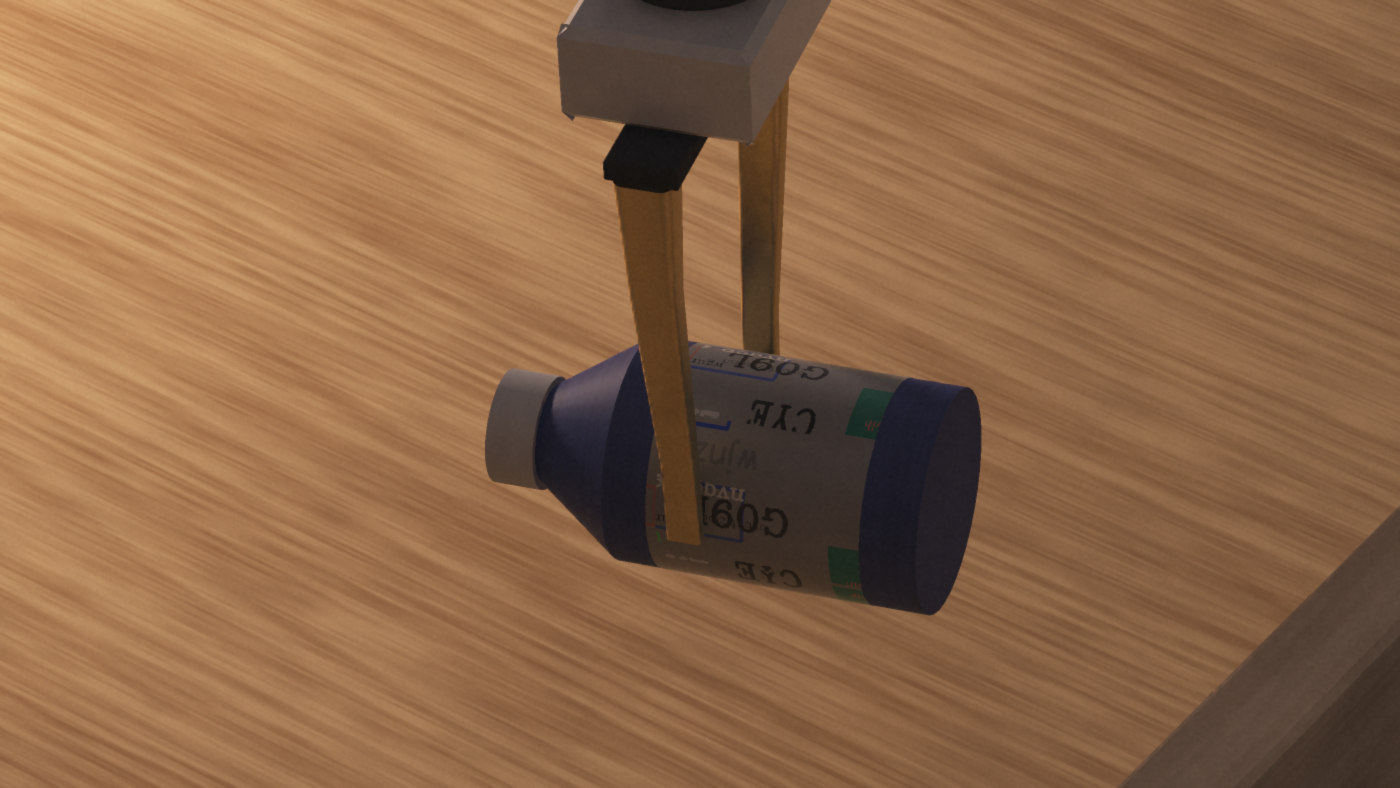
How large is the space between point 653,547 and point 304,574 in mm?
513

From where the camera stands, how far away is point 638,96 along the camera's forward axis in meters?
1.441

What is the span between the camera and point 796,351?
7.036ft

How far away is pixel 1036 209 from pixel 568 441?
0.702 metres

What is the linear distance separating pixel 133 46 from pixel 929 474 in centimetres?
83.6

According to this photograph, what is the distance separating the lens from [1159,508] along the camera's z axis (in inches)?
81.86

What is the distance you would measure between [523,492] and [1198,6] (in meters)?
0.405

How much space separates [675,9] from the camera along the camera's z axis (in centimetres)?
144.1

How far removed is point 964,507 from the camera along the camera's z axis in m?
1.551

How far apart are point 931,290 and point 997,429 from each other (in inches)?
3.32

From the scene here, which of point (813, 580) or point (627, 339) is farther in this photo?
point (627, 339)

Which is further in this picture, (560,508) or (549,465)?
(560,508)

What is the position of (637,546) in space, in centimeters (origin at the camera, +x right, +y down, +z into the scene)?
(-1.6, 3.9, 153.9)

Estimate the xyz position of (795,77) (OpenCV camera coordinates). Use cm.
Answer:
(3.6, -12.0, 228.3)

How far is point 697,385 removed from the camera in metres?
1.529

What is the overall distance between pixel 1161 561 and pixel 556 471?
0.547 meters

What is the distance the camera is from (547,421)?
5.079ft

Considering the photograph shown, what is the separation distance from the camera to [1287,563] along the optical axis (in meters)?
2.057

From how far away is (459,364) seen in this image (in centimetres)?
213.2

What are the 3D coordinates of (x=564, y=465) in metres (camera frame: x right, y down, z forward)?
(-0.035, 0.018, 1.542)
